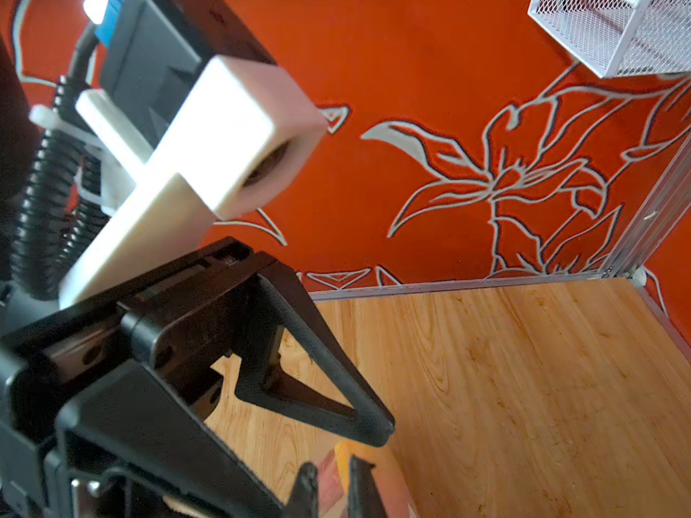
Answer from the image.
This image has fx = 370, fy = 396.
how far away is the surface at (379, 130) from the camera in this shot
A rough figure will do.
Approx. 46 cm
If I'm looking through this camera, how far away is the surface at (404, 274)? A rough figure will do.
Approx. 64 cm
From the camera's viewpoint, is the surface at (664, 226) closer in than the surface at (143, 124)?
No
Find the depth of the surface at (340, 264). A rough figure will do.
Approx. 62 cm
